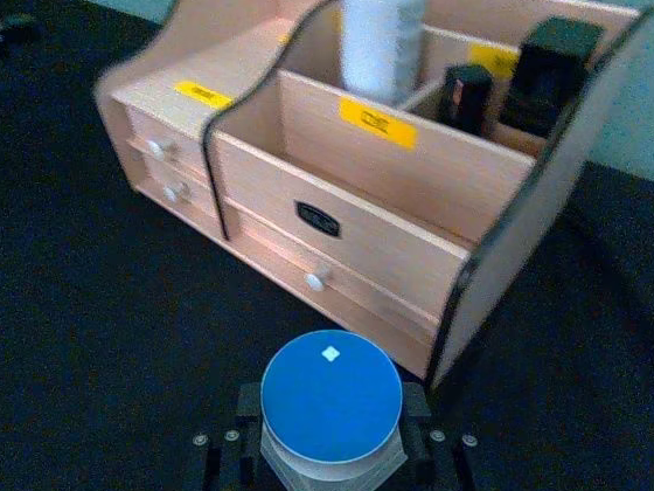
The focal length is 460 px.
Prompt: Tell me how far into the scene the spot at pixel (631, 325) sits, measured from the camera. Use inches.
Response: Along the camera's viewing axis, the spot at pixel (631, 325) is 10.5 in out.

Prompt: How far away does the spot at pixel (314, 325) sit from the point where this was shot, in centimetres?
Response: The spot at pixel (314, 325) appears at a camera distance of 27.6 cm.

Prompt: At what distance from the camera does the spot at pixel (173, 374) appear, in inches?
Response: The estimated depth of the spot at pixel (173, 374) from the camera is 10.0 in.

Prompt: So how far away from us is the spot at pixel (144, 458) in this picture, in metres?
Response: The spot at pixel (144, 458) lies at roughly 0.222 m from the camera.

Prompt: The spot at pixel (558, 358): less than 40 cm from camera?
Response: Yes.

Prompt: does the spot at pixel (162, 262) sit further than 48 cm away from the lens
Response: No.

